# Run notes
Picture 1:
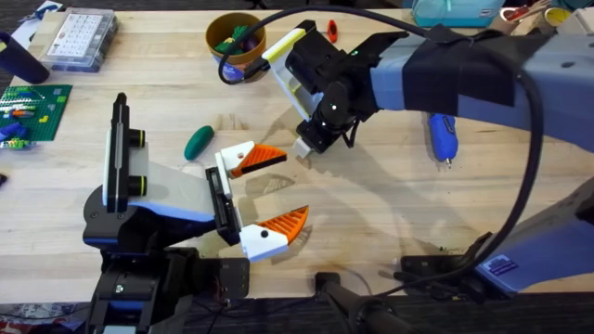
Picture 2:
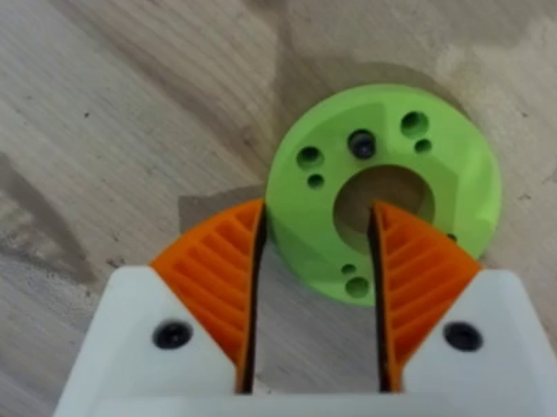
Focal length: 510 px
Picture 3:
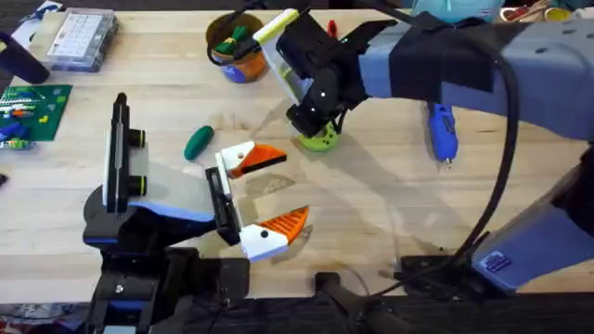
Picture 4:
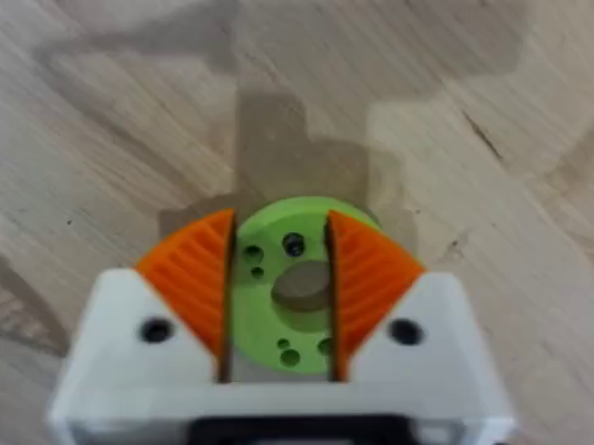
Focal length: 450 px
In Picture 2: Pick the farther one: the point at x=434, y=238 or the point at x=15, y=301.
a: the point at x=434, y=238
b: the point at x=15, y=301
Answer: b
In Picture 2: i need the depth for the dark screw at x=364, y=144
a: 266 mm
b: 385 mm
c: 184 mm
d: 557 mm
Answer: c
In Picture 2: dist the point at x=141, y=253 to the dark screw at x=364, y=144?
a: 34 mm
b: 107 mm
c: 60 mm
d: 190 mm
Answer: b
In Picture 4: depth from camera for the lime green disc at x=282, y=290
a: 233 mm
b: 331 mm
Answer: a
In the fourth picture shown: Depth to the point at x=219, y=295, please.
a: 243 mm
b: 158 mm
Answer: b
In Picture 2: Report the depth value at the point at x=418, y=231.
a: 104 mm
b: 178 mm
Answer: b
